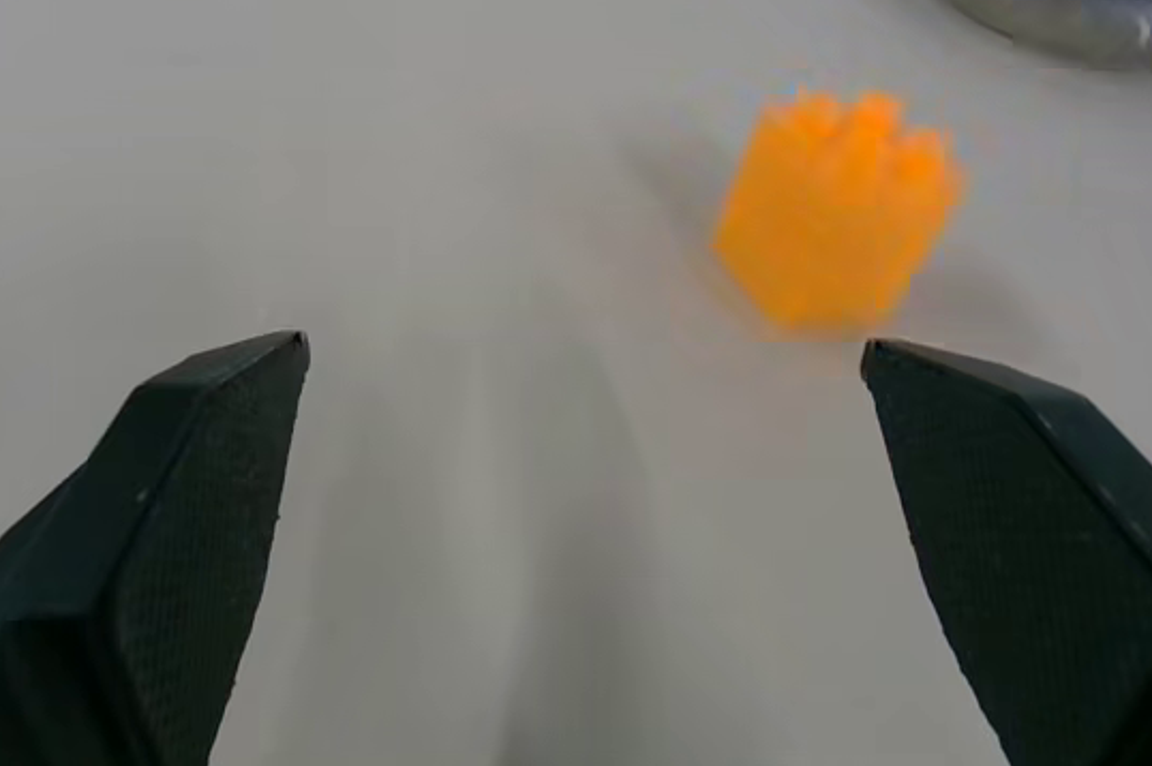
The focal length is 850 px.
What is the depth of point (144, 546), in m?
0.06
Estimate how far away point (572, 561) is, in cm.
16.1
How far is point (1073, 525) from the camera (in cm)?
6.6
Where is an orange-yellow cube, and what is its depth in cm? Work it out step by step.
Position in the image: (840, 202)
Opposite edges: (773, 319), (891, 98)
Apparent size = √((891 - 773)² + (319 - 98)²) = 251 px
Physical size ≈ 6.4 cm
Distance = focal length · physical size / apparent size = 850 · 6.4 / 251 = 21.7 cm
